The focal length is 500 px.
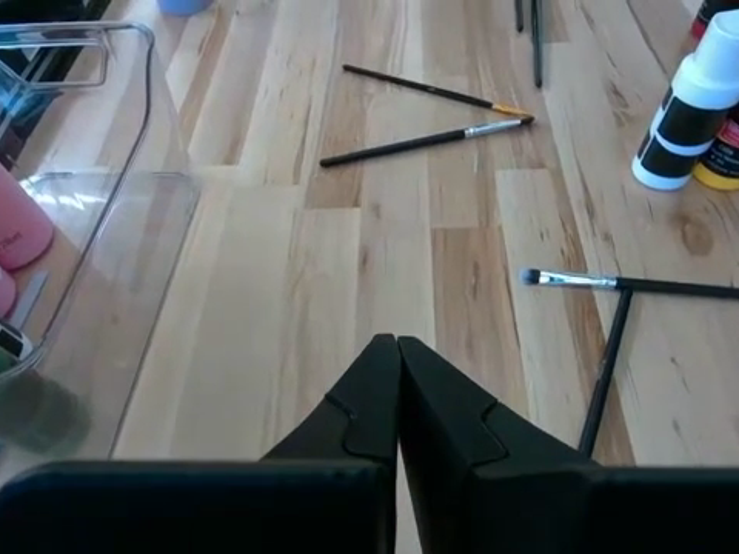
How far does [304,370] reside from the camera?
0.266 metres

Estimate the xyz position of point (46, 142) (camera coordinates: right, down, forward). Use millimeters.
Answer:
(-262, -109, 392)

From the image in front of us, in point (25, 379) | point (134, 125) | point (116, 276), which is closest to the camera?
point (25, 379)

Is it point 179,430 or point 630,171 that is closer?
point 179,430

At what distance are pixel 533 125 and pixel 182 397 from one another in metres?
0.294

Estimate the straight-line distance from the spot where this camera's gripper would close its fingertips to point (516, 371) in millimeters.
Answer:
166

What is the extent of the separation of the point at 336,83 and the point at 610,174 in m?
0.218

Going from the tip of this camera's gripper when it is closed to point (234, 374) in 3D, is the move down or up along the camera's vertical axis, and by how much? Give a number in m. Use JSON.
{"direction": "down", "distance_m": 0.033}

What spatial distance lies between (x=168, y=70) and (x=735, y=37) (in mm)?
407

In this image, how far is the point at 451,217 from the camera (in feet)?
1.044

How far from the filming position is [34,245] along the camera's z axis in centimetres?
31.5

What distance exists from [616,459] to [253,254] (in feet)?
0.742

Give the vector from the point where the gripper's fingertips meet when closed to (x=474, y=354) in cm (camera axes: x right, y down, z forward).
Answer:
(4.9, 2.1, 15.5)

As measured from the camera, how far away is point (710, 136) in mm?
284

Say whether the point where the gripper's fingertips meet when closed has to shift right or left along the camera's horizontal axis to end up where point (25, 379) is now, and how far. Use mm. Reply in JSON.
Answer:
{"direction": "left", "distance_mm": 151}

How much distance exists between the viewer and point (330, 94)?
0.398 meters

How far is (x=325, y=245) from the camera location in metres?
0.313

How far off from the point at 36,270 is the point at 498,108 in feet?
1.113

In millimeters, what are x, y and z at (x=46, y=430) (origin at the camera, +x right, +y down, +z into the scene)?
(-151, 72, 225)

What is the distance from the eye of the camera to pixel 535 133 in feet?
1.169

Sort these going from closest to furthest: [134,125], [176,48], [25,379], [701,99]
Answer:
[25,379]
[701,99]
[134,125]
[176,48]

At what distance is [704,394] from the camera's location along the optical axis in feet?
0.804

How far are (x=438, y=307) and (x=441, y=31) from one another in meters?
0.278

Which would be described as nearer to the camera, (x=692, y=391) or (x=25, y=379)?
(x=25, y=379)

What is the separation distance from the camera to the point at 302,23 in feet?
1.510

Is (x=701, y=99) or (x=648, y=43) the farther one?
(x=648, y=43)

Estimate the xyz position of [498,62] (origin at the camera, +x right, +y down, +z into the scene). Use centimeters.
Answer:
(10.3, -17.3, 40.6)
